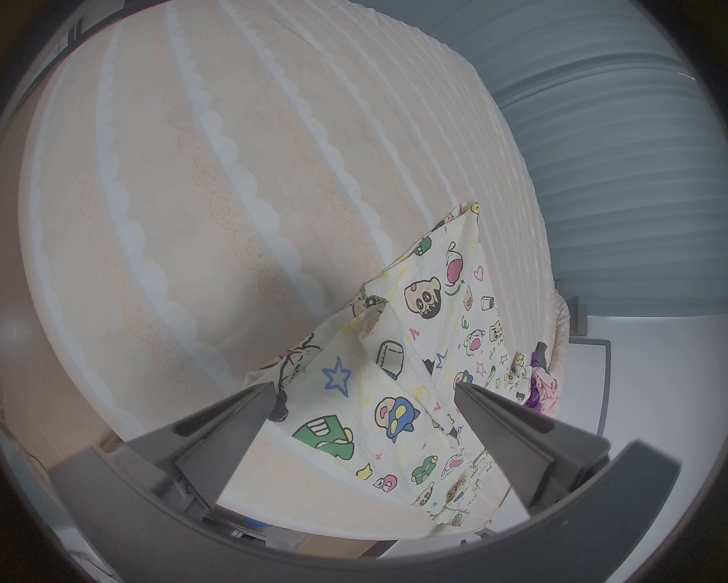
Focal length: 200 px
Please report the distance between the lens and pixel <516, 222>. (in cm) Reply in plain English.
=> The photo places pixel <516, 222> at a depth of 43.2 cm.
What's the camera depth reading for pixel <341, 462>? (in cm) Reply in plain English.
=> From the lens, pixel <341, 462> is about 12.7 cm away.
What's the distance from my viewpoint to pixel <406, 259>? (in cm) Reply in plain English.
=> Measured from the camera, pixel <406, 259> is 18.0 cm away.
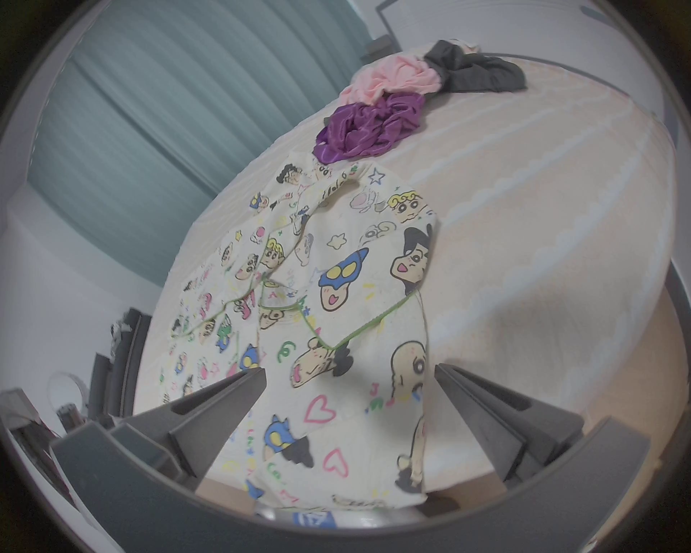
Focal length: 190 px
Please report the distance between the lens and pixel <358, 355>. (in cm) Reply in plain English.
=> The photo places pixel <358, 355> at a depth of 12.0 cm.
What's the camera depth reading for pixel <452, 127>? (in cm) Reply in plain English.
=> From the lens, pixel <452, 127> is about 20.9 cm away.
What's the distance from my viewpoint to pixel <278, 314>? (in cm) Reply in plain English.
=> Measured from the camera, pixel <278, 314> is 17.7 cm away.
